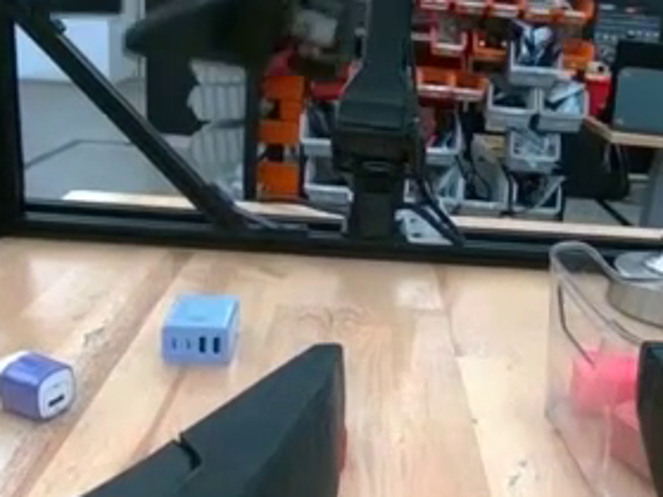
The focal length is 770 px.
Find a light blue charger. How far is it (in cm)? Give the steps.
Location: (203, 322)
Edges: (162, 329), (238, 329)
Apparent span = 238 − 162 = 76 px
Real span ≈ 5.0 cm
Distance from the camera = focal length × real span / apparent span = 770 × 5.0 / 76 = 50.7 cm
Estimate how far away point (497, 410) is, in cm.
49.9
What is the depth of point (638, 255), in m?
0.73
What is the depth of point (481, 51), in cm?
229.4
